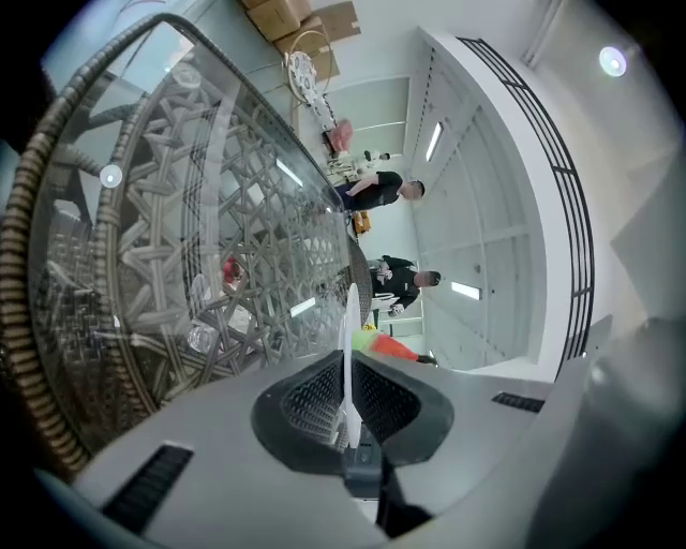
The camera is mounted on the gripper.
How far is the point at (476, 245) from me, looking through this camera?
2.47 metres
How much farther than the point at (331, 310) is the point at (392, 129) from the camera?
3.47 metres
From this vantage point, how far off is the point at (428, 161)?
3.07 metres
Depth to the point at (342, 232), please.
0.50 metres
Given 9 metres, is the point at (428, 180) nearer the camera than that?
yep
